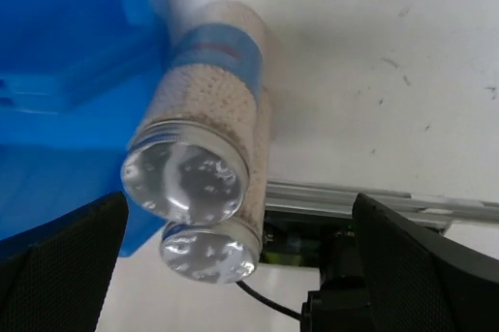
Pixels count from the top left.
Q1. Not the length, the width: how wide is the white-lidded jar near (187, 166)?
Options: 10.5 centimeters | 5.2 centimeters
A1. 5.2 centimeters

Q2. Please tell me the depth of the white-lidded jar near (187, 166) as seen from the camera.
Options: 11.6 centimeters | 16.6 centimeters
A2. 16.6 centimeters

